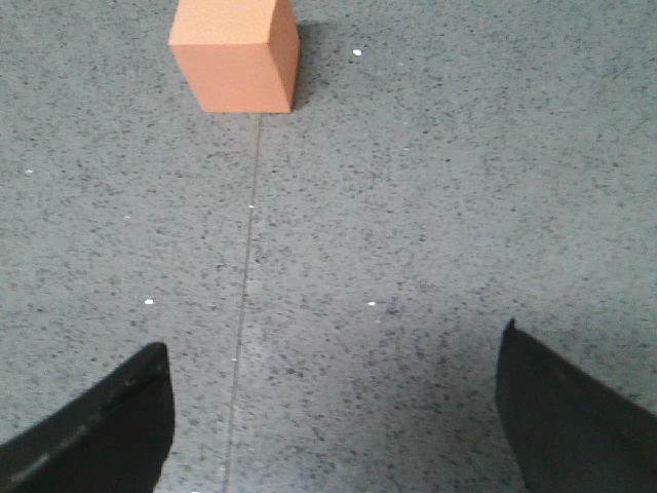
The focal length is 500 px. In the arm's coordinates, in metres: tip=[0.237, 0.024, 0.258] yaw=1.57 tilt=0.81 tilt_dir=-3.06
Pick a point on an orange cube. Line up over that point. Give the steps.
Orange cube: pixel (233, 46)
Where the gripper would land: (366, 431)
Offset right in the image ≈ -0.062 m
Offset up in the image ≈ 0.199 m
Image right, in the arm's axes = (cos(yaw), sin(yaw)) = (cos(1.57), sin(1.57)) = (0.001, 1.000)
Image up, in the arm's axes = (-sin(yaw), cos(yaw)) = (-1.000, 0.001)
Move = offset right * image right + offset up * image up = -0.062 * (0.001, 1.000) + 0.199 * (-1.000, 0.001) = (-0.199, -0.062) m
Target = tip + move = (0.237, 0.024) + (-0.199, -0.062) = (0.038, -0.038) m
Length of the move = sqrt((-0.199)^2 + (-0.062)^2) = 0.208 m
Lined up before moving (within 0.02 m)? 0.208 >= 0.02, so no
